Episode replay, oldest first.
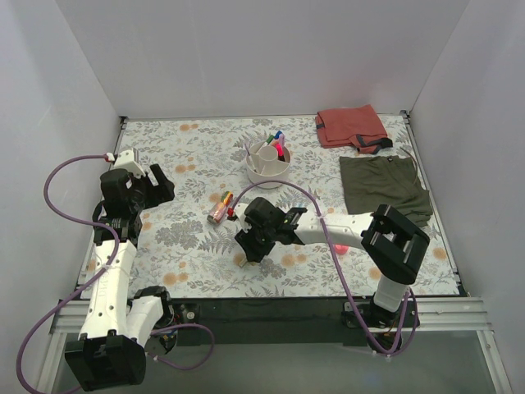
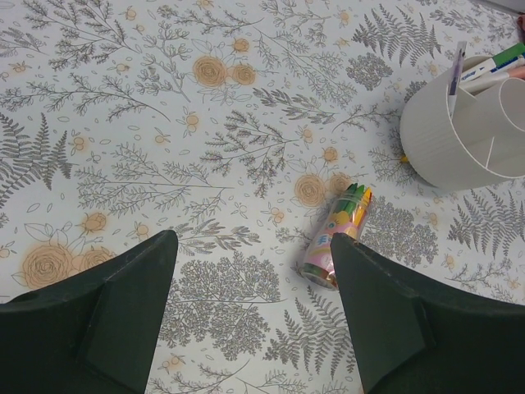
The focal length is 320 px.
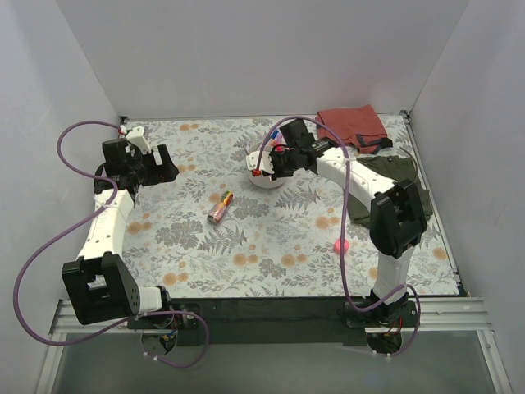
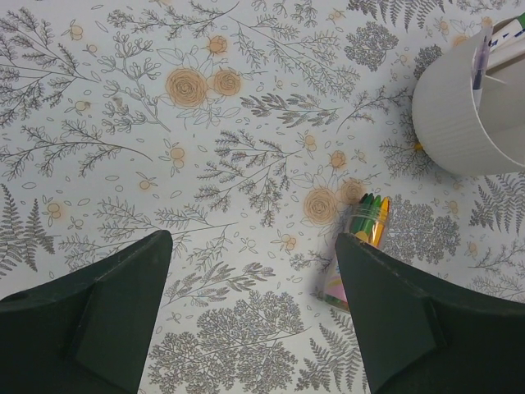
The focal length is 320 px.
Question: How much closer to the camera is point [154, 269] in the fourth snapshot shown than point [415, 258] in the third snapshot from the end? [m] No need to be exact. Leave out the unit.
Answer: 0.28

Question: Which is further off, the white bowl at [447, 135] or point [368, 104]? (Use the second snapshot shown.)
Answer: point [368, 104]

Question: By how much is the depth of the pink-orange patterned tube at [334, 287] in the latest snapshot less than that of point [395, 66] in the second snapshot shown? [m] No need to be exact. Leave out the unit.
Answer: 0.15

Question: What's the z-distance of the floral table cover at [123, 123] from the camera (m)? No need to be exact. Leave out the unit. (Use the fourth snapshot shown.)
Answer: 0.30

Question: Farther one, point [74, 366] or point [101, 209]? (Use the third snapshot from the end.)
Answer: point [101, 209]

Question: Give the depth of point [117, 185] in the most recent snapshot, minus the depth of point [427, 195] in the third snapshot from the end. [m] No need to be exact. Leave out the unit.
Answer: -0.14

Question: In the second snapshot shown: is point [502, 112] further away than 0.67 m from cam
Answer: No.

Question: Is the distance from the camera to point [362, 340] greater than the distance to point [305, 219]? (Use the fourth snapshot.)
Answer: No.

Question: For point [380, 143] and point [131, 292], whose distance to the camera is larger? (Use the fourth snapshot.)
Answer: point [380, 143]

